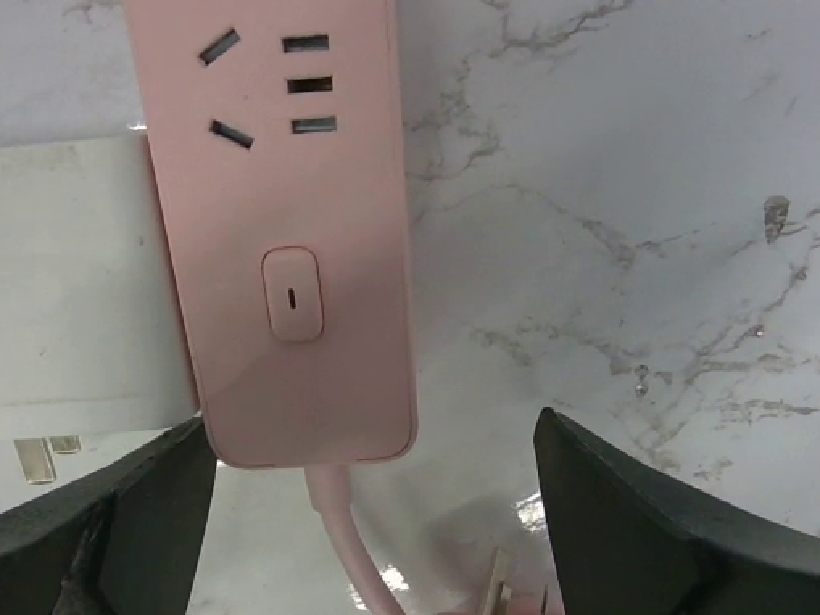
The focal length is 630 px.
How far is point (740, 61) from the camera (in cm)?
13.0
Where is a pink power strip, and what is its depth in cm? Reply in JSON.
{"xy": [268, 74], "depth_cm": 10.3}
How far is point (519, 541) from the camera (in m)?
0.17
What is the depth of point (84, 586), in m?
0.09
